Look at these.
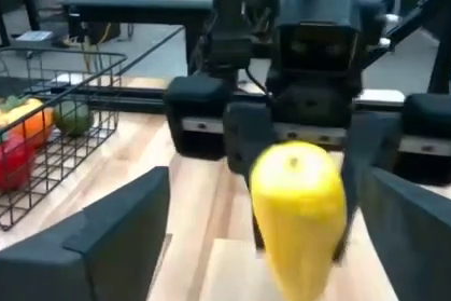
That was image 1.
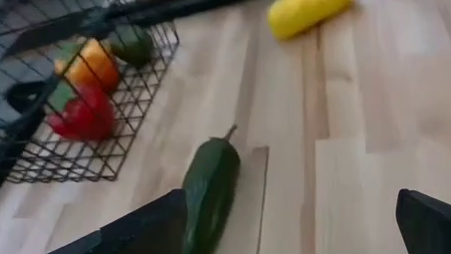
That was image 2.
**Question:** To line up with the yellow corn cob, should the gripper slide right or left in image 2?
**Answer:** right

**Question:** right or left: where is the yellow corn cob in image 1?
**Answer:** right

